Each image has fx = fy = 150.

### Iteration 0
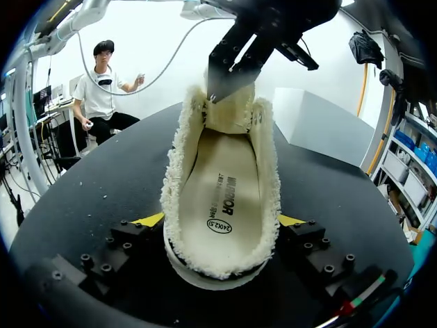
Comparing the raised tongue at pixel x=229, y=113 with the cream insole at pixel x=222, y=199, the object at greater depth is the raised tongue.

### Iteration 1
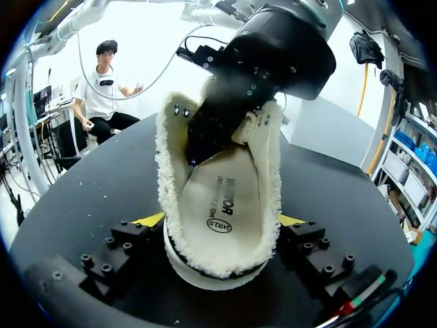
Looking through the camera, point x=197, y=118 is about 13.5 centimeters away.
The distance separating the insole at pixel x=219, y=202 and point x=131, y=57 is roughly 182.8 centimeters.
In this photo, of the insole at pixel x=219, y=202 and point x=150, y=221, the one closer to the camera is point x=150, y=221.
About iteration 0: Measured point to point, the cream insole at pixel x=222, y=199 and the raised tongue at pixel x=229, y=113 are 8.8 centimeters apart.
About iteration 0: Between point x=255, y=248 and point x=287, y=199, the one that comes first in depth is point x=255, y=248.

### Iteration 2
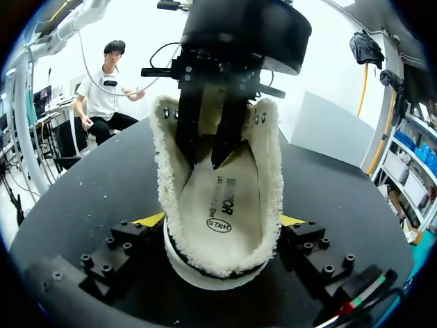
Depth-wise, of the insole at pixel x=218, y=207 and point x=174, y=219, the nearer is point x=174, y=219.

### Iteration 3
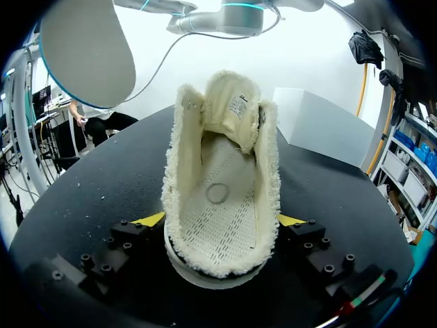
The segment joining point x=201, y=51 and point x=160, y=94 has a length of 66.7 centimeters.
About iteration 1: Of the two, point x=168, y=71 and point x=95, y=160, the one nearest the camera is point x=95, y=160.
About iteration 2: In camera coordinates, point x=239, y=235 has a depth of 8.6 centimeters.
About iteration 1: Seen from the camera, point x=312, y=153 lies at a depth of 30.9 centimeters.
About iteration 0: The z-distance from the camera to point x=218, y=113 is 14.7 centimeters.
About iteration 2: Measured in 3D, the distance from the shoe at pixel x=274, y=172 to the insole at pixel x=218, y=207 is 4.7 centimeters.
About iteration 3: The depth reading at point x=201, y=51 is 112.0 centimeters.
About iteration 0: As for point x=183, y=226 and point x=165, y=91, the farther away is point x=165, y=91.
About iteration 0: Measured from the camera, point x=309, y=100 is 26.4 centimeters away.
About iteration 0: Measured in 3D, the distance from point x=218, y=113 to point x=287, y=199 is 12.8 centimeters.
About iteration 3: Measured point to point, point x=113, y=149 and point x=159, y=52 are 157.6 centimeters apart.
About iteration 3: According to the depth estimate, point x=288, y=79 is 113.3 centimeters from the camera.
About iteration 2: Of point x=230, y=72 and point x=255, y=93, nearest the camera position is point x=230, y=72.
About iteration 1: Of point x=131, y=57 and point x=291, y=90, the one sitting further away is point x=131, y=57.
